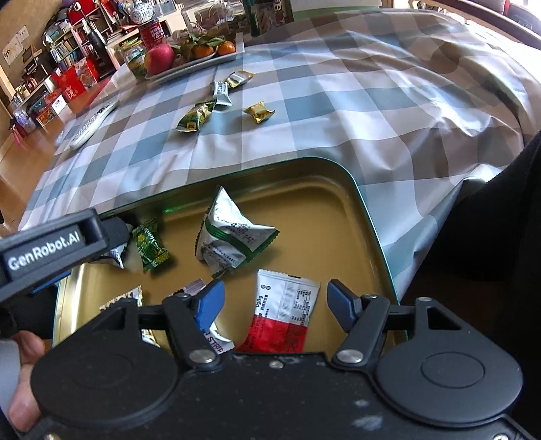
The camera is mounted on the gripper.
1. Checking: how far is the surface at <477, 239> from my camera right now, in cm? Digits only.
16.7
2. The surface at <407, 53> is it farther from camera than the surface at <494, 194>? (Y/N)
Y.
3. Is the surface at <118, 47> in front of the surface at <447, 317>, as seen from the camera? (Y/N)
N.
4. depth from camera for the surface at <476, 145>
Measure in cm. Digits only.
24.7
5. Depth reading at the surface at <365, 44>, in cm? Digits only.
42.1
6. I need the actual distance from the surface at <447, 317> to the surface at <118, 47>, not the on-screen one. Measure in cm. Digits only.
297.2
